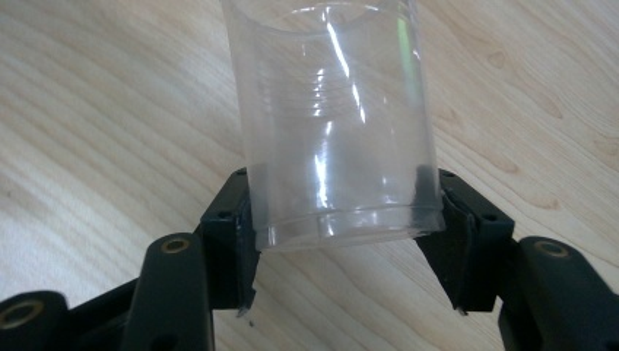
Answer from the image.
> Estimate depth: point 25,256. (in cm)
~11.8 cm.
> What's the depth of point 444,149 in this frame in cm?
~17.8 cm.
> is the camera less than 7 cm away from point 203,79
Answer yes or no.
No.
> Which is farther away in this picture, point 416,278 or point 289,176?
Point 416,278.
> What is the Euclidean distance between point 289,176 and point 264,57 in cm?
~3.0 cm.
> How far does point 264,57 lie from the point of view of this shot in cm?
~7.8 cm.
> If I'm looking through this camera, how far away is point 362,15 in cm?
~7.5 cm.
